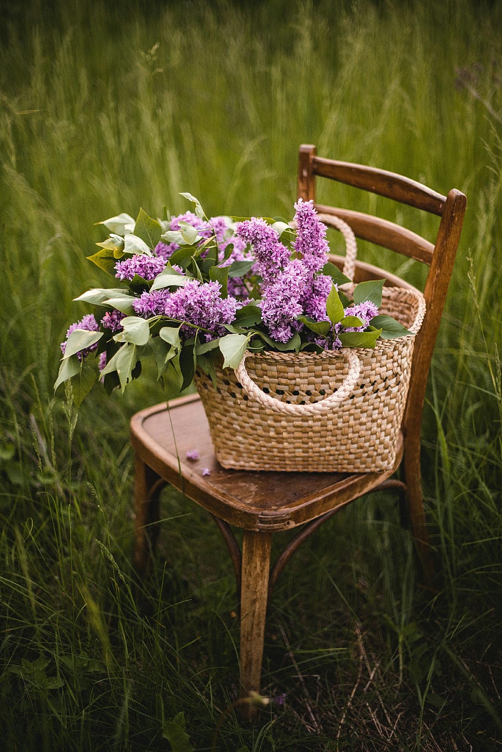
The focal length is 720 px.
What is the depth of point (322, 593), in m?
1.42
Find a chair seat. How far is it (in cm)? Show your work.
Location: (239, 486)
Opposite edges: (131, 437), (348, 502)
Size in pixels = √((348 - 131)² + (502 - 437)²) = 227 px
True size ≈ 33.9 cm
Distance from the camera = focal length · true size / size in pixels = 720 · 33.9 / 227 = 107.5 cm
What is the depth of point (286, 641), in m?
1.34
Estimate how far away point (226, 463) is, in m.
1.09
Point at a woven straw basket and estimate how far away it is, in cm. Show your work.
Location: (315, 399)
Opposite edges: (216, 453), (424, 313)
Size in pixels = √((424 - 216)² + (453 - 313)²) = 251 px
True size ≈ 35.0 cm
Distance from the camera = focal length · true size / size in pixels = 720 · 35.0 / 251 = 100.4 cm
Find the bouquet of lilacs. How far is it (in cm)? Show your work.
Location: (214, 299)
Opposite edges: (69, 328), (382, 280)
Size in pixels = √((382 - 69)² + (328 - 280)²) = 317 px
True size ≈ 42.0 cm
Distance from the camera = focal length · true size / size in pixels = 720 · 42.0 / 317 = 95.4 cm
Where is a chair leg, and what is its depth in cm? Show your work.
Location: (253, 613)
Opposite edges: (248, 719), (257, 533)
Size in pixels = √((257 - 248)² + (719 - 533)²) = 186 px
True size ≈ 27.3 cm
Distance from the camera = focal length · true size / size in pixels = 720 · 27.3 / 186 = 105.7 cm
